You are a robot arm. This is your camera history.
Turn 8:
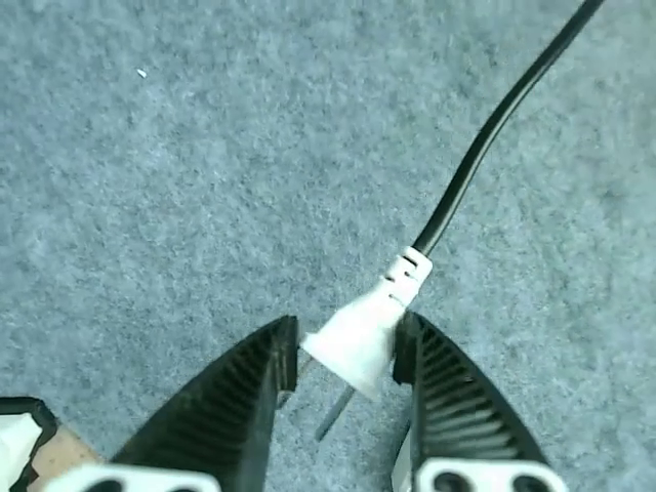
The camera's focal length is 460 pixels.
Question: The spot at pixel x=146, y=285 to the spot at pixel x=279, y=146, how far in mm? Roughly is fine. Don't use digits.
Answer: Seventy-seven millimetres

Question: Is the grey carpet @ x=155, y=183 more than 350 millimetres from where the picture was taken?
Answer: No

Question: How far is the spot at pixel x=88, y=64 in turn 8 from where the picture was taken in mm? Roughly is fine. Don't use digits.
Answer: One hundred seventy millimetres

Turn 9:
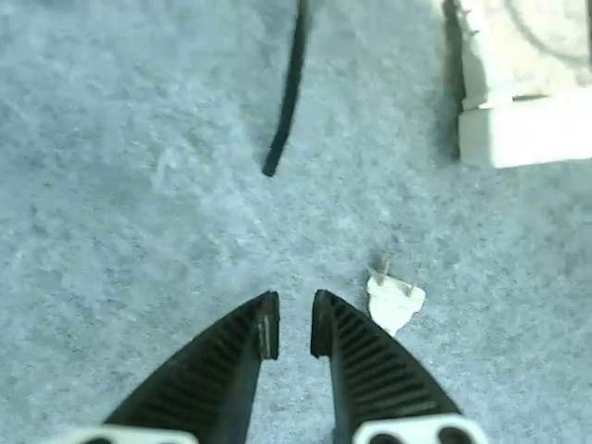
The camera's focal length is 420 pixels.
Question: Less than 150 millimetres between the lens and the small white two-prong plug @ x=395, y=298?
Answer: No

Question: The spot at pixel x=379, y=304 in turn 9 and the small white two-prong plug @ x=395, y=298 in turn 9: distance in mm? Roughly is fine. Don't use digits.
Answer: Eight millimetres

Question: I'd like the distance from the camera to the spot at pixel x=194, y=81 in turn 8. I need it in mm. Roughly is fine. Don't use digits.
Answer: One hundred seventy-two millimetres

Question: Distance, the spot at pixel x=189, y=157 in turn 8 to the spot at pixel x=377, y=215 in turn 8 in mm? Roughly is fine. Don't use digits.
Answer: Seventy-six millimetres

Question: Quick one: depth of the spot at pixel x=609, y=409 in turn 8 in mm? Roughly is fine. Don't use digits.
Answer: Two hundred millimetres

